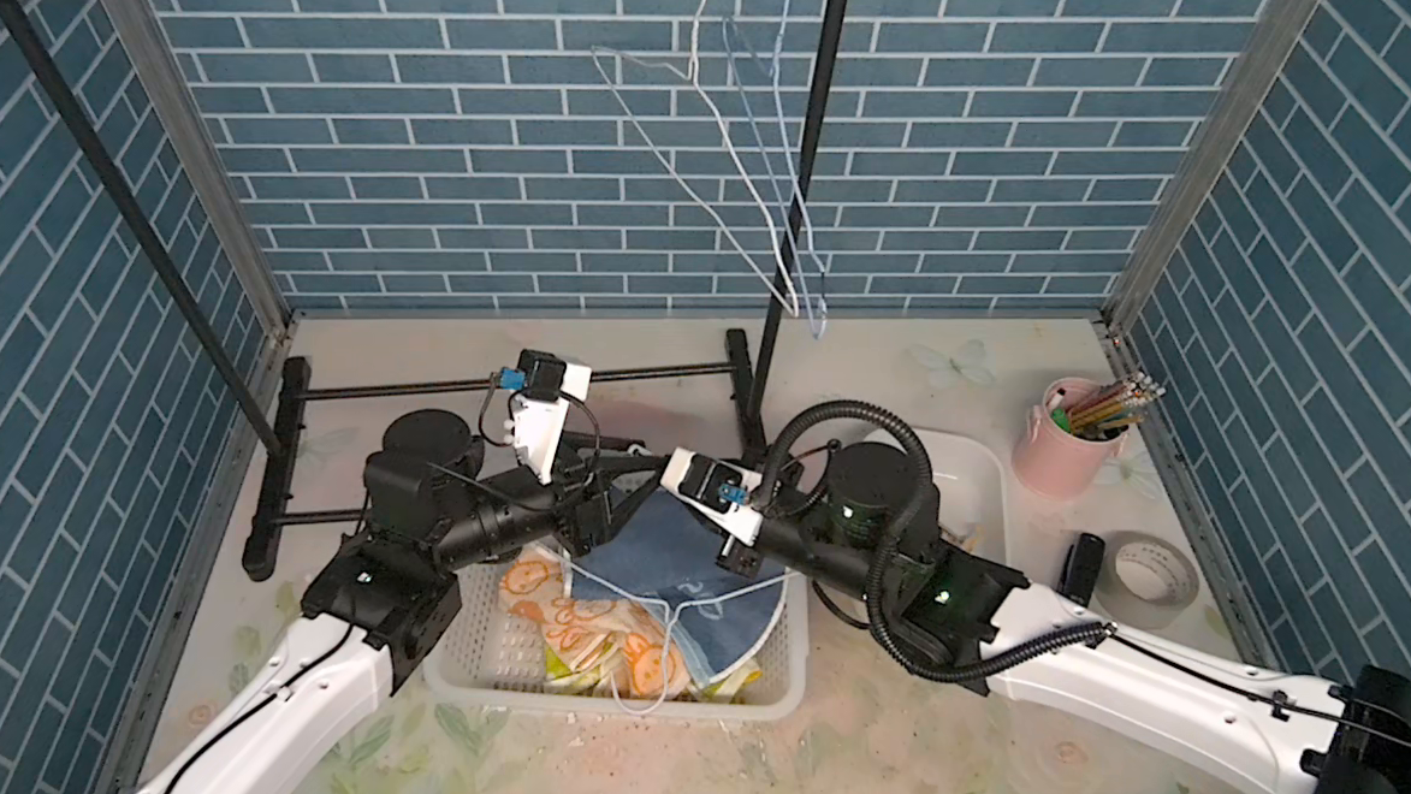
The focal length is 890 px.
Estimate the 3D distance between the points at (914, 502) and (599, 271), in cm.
74.6
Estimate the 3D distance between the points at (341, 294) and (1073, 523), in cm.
100.3
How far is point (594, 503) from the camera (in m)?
0.649
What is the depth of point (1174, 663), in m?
0.501
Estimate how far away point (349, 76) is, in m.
0.994
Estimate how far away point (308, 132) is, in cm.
105.2
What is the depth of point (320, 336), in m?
1.228
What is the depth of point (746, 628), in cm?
86.1
